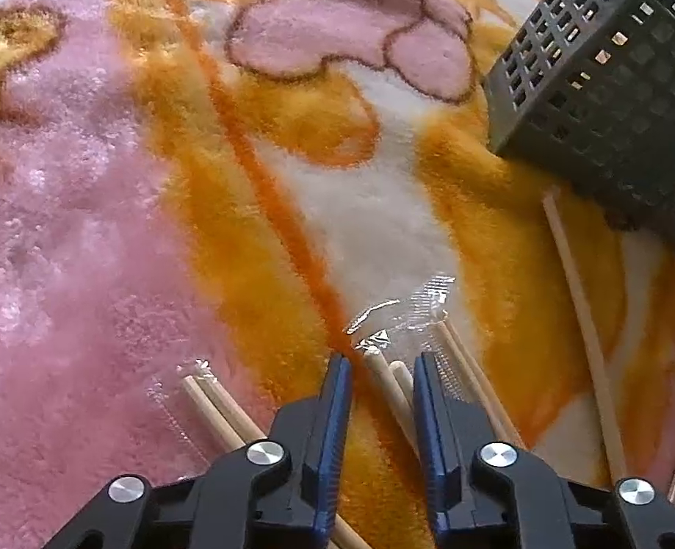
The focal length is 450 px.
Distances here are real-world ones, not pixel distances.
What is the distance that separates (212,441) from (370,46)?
188 mm

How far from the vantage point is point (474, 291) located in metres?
0.156

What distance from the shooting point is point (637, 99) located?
0.521 ft

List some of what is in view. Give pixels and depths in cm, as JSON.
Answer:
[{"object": "pink blanket", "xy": [35, 234], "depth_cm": 10.8}, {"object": "dark slotted utensil holder", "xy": [637, 87], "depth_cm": 15.3}]

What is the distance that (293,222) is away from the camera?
142 millimetres

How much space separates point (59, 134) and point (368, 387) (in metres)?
0.126

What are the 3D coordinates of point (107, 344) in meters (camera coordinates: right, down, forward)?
(-0.059, 0.018, 0.105)

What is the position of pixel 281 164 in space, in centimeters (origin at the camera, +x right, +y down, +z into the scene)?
(-1.9, -3.7, 15.0)

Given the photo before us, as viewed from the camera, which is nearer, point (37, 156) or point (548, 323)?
point (37, 156)

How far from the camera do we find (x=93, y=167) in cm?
12.4

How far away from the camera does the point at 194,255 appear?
0.125 meters

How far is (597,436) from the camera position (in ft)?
0.478

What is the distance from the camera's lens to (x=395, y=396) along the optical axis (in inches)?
4.97

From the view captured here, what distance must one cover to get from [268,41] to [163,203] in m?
0.096

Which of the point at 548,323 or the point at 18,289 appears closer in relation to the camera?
the point at 18,289

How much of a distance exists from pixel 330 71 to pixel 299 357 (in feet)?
0.410

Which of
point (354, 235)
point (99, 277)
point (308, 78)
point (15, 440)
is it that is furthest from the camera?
point (308, 78)

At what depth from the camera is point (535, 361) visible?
0.151 meters
